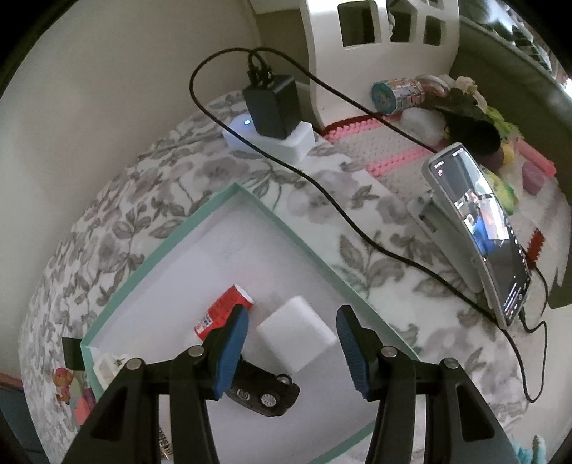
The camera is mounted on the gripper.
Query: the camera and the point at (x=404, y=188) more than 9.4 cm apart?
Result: Yep
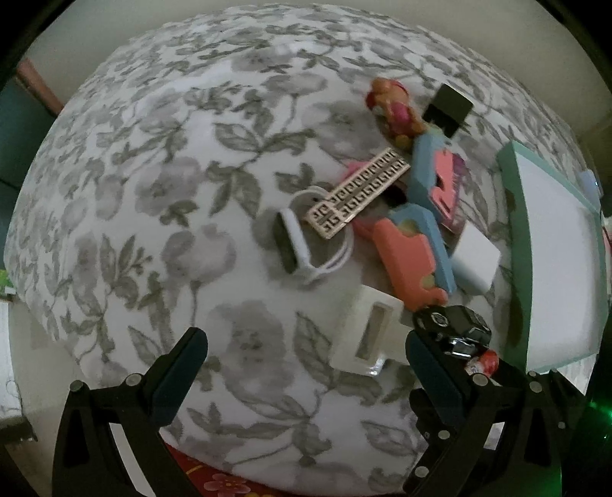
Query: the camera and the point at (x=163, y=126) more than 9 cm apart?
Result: Yep
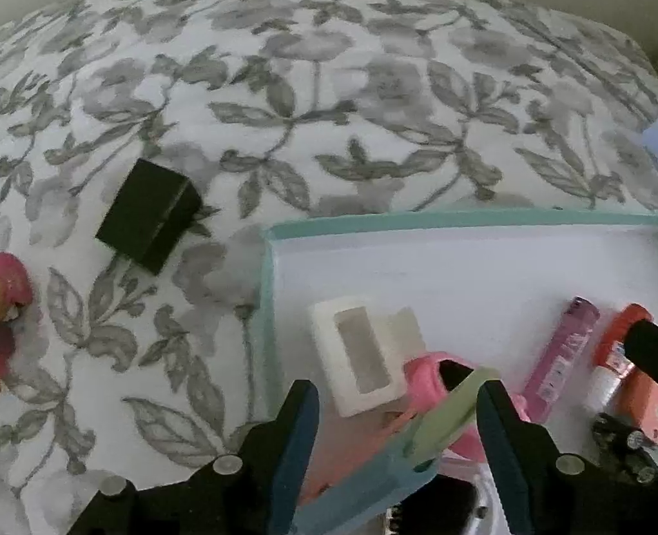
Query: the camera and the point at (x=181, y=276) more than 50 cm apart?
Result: Nope
